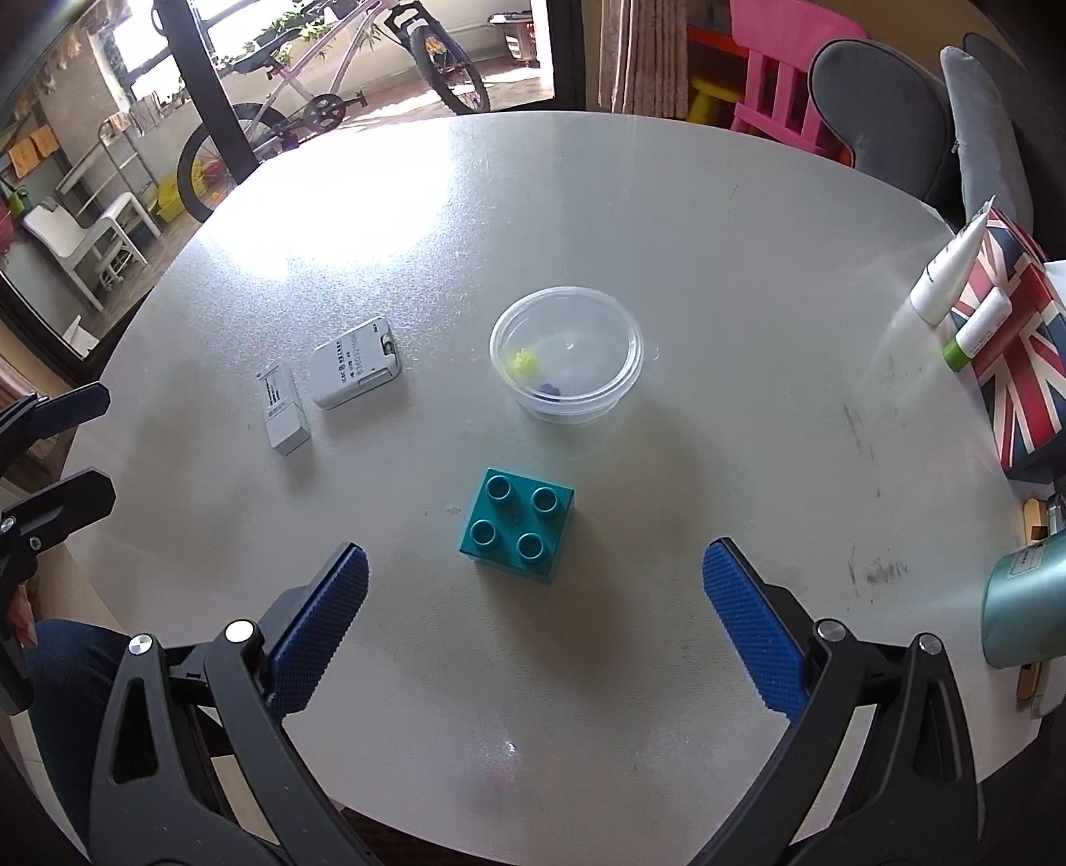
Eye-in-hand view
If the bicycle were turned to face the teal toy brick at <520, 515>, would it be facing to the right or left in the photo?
right
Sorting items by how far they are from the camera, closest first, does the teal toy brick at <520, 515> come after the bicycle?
no
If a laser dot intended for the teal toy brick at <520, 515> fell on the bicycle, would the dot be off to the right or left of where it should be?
left
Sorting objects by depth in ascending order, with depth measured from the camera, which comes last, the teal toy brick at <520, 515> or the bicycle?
the bicycle
